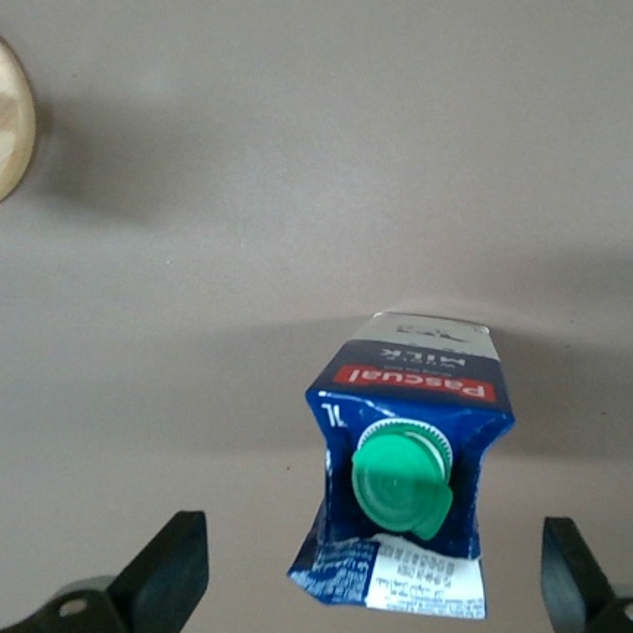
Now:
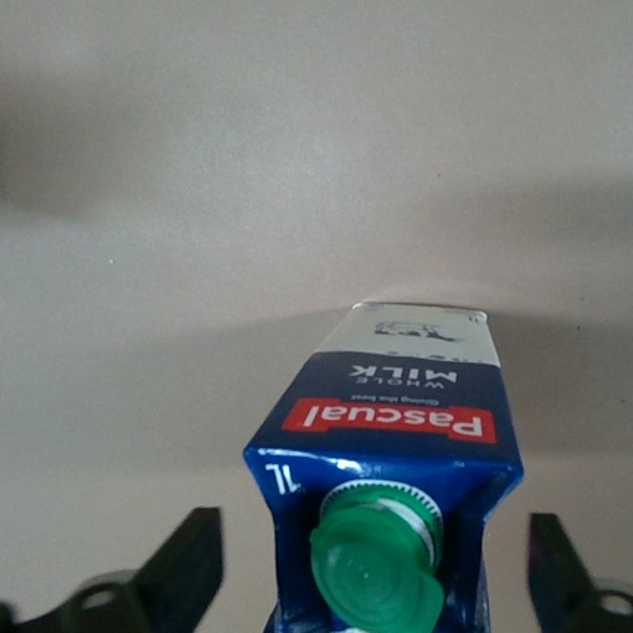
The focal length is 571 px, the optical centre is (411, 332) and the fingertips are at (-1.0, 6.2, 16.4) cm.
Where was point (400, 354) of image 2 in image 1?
[419, 345]
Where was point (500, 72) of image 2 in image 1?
[513, 127]
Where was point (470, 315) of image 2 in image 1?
[475, 327]
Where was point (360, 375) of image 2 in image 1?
[389, 355]
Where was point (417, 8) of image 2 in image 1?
[447, 70]
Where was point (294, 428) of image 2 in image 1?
[342, 381]
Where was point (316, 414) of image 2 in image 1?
[358, 375]
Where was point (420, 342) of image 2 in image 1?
[435, 340]
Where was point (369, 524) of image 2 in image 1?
[398, 446]
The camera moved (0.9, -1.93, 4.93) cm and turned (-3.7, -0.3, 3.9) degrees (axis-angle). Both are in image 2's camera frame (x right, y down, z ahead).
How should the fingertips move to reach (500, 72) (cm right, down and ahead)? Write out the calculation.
Match in image 1: (513, 127)
Lens distortion: small
Corrected for the turn = (513, 127) rotated by (3.7, 0.3, -3.9) degrees = (503, 77)
Shift in y = 77 - 72 = 5 px, too small to triangulate
Depth by eye: about 29.0 cm
Right of the camera = (x - centre x) * depth / focal length = (500 - 411) * 29.0 / 571 = 4.5 cm
Down from the camera = (y - centre y) * depth / focal length = (72 - 332) * 29.0 / 571 = -13.2 cm
From the fingertips = (right, down, depth) - fingertips = (4.5, -13.2, 29.0) - (-1.0, 6.2, 16.4) = (5.5, -19.4, 12.6) cm
Between the fingers? no
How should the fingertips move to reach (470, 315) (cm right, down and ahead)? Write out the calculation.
Match in image 1: (475, 327)
Lens distortion: small
Corrected for the turn = (475, 327) rotated by (3.7, 0.3, -3.9) degrees = (476, 286)
Shift in y = 286 - 315 = -29 px
Pixels from centre = 286 - 332 = -46 px
Depth = (focal length * move down - pixels from centre * move ahead) / shift = (571 * (-1.93) - (-46) * 4.93) / (-29) = (-1102.03 - (-226.78)) / (-29) = -875.25 / (-29) = 30.2 cm
Right of the camera = (x - centre x) * depth / focal length = (470 - 411) * 30.2 / 571 = 3.1 cm
Down from the camera = (y - centre y) * depth / focal length = (315 - 332) * 30.2 / 571 = -0.9 cm
From the fingertips = (right, down, depth) - fingertips = (3.1, -0.9, 30.2) - (-1.0, 6.2, 16.4) = (4.1, -7.1, 13.8) cm
Between the fingers? no
